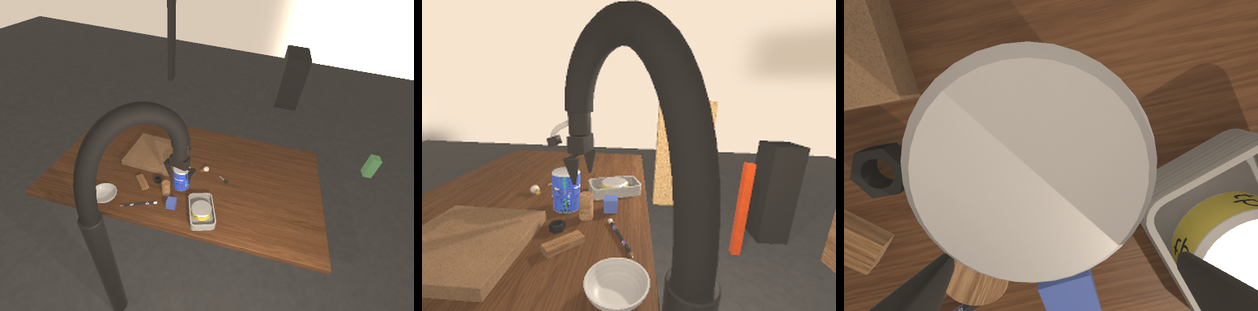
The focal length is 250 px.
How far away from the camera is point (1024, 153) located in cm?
6.7

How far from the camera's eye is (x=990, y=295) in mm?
134

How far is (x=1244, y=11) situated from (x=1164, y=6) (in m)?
0.051

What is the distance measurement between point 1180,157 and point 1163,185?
3.3 centimetres

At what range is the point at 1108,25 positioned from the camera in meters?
0.160

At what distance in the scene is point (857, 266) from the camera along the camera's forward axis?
0.605ft

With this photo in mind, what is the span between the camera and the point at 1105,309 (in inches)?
8.85

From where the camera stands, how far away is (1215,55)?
16.7cm

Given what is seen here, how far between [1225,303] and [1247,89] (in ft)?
0.513

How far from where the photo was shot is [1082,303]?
0.175 meters

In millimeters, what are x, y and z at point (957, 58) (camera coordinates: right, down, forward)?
(-60, -62, 162)

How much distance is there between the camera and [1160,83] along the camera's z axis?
17.1cm

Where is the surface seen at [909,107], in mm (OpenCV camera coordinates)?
(-95, -32, 169)

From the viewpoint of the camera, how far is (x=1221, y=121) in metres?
0.180

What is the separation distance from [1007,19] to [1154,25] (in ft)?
0.301

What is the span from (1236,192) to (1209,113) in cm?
6.3

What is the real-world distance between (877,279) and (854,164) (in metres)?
0.109

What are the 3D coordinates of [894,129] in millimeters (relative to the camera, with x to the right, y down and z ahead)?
(-108, -18, 172)
